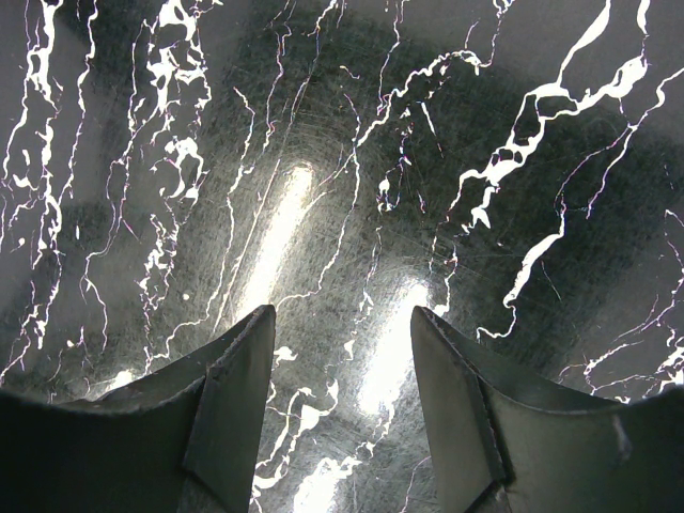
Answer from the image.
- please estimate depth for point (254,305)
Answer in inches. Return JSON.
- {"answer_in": 11.3}
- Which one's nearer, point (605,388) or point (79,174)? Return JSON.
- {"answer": "point (605,388)"}
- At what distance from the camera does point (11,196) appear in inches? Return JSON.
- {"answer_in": 12.9}
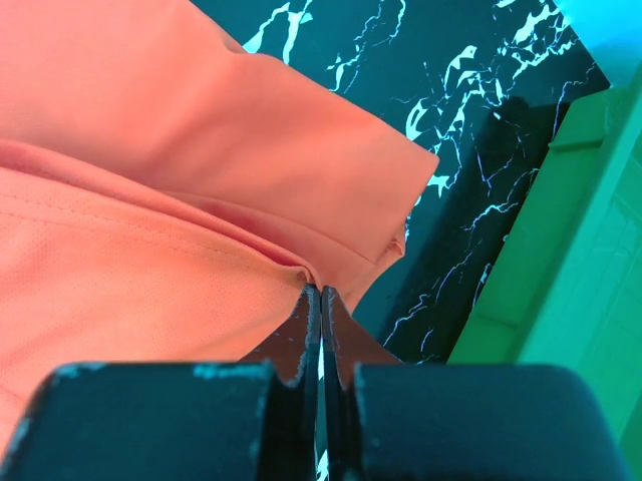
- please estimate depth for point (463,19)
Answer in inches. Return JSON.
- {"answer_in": 9.5}
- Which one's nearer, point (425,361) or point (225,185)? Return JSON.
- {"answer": "point (225,185)"}
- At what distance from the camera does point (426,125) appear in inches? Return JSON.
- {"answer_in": 9.4}
